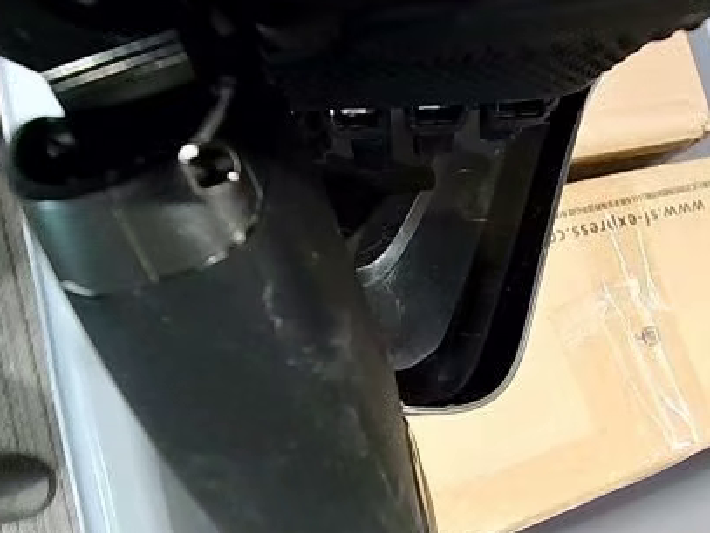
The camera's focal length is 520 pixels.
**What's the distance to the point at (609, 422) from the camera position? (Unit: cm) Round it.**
23 cm

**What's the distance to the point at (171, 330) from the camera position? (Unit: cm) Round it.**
6 cm

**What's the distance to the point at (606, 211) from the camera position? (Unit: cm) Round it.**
26 cm

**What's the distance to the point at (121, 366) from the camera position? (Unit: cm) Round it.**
7 cm

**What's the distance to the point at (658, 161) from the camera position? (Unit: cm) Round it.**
35 cm

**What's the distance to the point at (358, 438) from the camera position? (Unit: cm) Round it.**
8 cm

